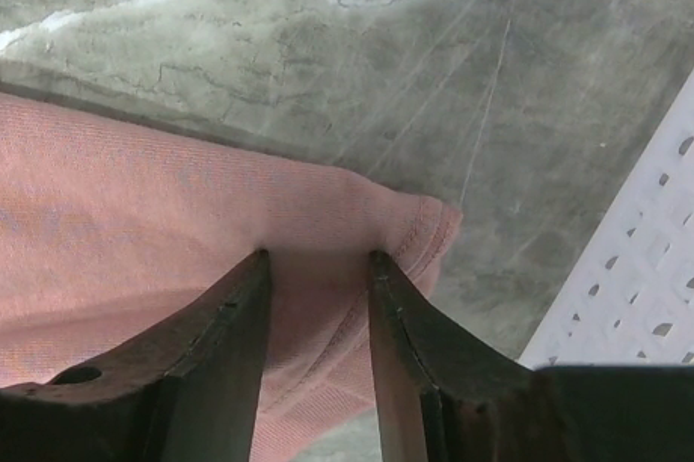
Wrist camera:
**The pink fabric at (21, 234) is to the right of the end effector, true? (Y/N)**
N.

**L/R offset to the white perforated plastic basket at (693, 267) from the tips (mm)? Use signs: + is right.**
83

